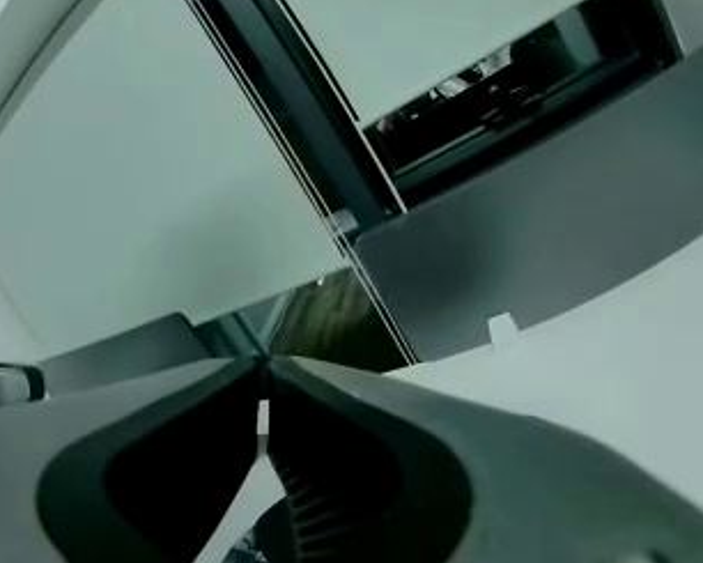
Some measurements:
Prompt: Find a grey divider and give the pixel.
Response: (x=570, y=184)

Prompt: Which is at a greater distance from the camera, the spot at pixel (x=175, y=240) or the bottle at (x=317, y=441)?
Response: not visible

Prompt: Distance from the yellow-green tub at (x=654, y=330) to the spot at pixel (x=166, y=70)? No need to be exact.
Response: no yellow-green tub in view

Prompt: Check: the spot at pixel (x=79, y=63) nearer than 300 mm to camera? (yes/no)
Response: no

